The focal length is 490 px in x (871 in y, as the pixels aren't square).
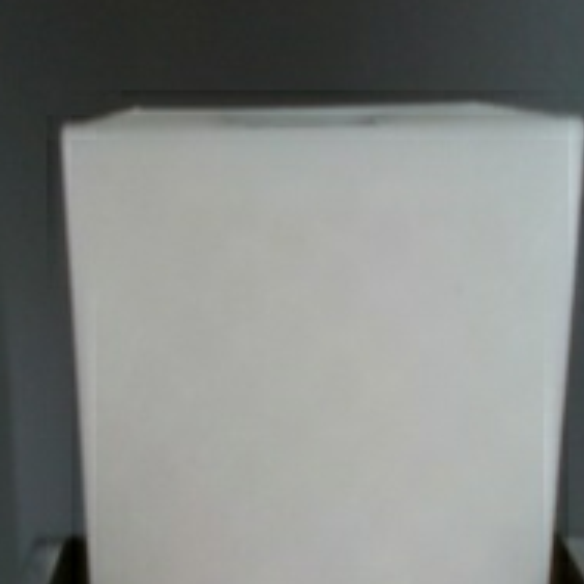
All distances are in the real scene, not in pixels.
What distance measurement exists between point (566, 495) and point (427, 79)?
0.427 ft

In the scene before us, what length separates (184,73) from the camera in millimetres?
203

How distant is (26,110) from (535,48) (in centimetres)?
21.1

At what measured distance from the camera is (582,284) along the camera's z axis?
22.2 cm

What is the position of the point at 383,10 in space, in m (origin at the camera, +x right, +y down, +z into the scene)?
(0.037, -0.064, 0.203)

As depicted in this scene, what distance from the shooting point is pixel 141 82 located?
0.665 feet

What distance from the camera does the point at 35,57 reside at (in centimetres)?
20.0

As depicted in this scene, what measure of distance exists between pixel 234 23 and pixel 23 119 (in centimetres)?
9.1

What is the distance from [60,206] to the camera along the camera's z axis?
0.21 m

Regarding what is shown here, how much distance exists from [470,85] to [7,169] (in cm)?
19.6

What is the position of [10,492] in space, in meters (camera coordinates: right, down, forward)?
(-0.133, 0.053, 0.228)

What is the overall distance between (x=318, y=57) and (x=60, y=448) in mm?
154

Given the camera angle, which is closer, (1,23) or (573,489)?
(1,23)

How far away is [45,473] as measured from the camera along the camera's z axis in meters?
0.23

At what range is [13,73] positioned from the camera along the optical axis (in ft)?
0.66

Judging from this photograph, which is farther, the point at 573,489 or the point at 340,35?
the point at 573,489

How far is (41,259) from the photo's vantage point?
0.694ft

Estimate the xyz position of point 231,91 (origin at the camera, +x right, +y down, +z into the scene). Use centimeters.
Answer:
(-2.5, -4.7, 20.5)

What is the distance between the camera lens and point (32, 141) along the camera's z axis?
205 mm
